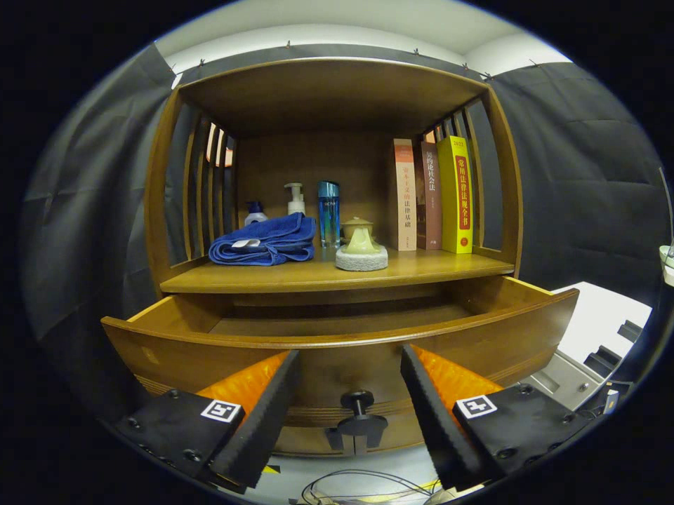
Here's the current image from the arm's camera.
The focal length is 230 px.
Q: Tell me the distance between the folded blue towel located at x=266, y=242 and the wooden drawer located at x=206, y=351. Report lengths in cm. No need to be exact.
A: 26 cm.
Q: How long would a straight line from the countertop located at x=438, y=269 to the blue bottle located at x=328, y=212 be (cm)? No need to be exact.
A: 33 cm.
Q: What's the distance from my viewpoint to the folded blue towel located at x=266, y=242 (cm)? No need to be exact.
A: 37 cm.
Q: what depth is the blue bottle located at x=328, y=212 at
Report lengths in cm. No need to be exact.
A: 55 cm.
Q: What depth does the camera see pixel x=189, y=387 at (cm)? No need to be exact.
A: 14 cm.
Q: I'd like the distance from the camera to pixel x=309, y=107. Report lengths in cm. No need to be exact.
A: 41 cm.
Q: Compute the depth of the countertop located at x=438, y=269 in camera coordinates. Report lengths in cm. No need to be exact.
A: 30 cm.
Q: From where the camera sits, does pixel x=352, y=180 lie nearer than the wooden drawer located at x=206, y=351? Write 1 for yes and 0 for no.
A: 0
